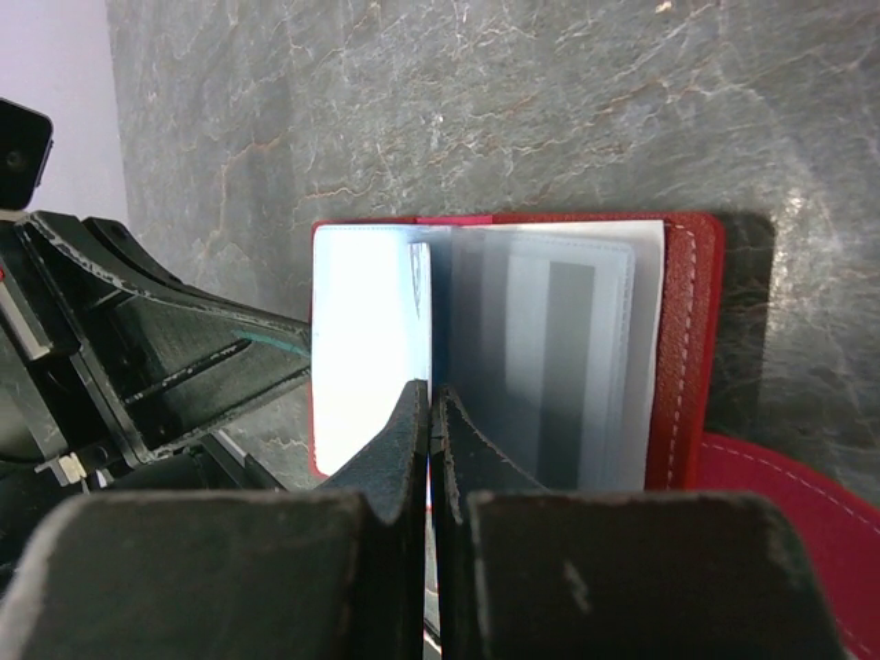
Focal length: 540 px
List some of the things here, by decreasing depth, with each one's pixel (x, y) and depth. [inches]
red leather case: [839, 531], 3.7 in
red leather wallet: [840, 532], 3.7 in

